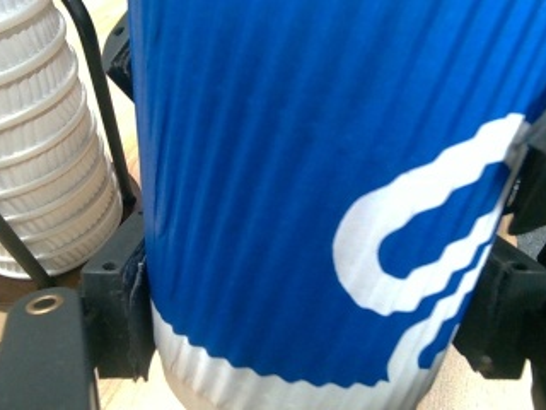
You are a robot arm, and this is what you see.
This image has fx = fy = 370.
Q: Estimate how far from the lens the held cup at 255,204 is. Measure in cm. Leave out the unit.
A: 5
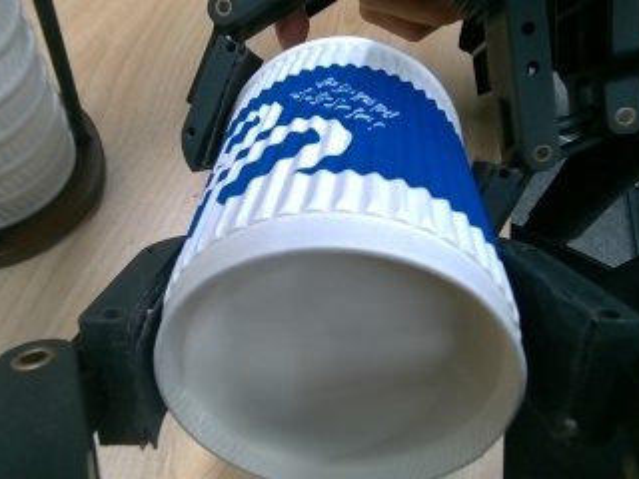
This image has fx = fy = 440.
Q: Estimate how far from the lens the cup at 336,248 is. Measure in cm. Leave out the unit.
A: 6
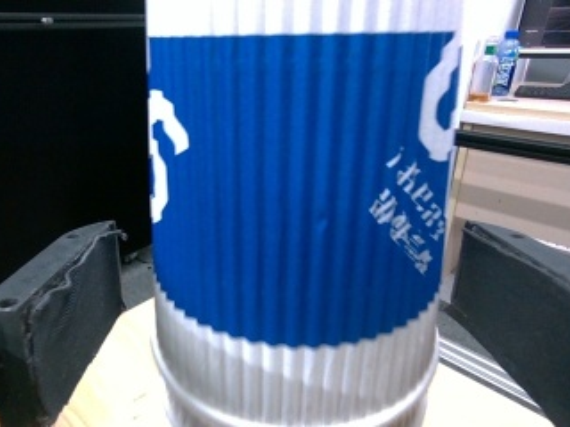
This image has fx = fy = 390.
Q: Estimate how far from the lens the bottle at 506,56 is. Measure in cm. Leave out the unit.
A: 132
